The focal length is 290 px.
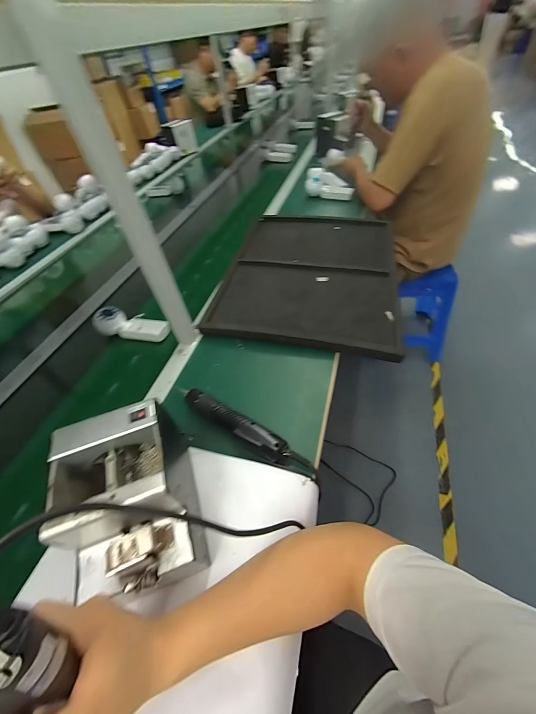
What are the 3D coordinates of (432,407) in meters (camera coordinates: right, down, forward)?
(0.742, 0.226, 1.312)

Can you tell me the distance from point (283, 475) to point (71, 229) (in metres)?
1.236

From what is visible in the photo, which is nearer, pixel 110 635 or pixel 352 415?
pixel 110 635

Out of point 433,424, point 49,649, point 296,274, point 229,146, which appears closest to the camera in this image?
point 49,649

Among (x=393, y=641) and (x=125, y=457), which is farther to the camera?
(x=125, y=457)

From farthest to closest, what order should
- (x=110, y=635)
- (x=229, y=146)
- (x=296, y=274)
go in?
(x=229, y=146) → (x=296, y=274) → (x=110, y=635)

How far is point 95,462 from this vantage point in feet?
1.189

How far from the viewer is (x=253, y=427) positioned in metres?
0.450

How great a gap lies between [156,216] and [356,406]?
1.279 metres

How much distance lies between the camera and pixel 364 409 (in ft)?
4.243

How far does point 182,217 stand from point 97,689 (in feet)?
4.069

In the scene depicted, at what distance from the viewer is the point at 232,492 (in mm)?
432

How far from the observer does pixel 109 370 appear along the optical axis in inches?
25.39

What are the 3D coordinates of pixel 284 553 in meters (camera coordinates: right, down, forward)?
(0.018, 0.224, 0.332)

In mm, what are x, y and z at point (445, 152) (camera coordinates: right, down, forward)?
(539, -622, 883)

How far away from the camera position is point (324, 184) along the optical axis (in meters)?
1.113

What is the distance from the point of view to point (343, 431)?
4.195ft

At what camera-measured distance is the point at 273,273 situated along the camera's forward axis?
2.454 feet

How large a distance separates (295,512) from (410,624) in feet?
0.615

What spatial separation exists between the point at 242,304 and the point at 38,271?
77.8 cm

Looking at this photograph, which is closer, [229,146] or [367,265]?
[367,265]

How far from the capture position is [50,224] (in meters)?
1.073

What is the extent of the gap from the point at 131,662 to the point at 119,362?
1.737ft
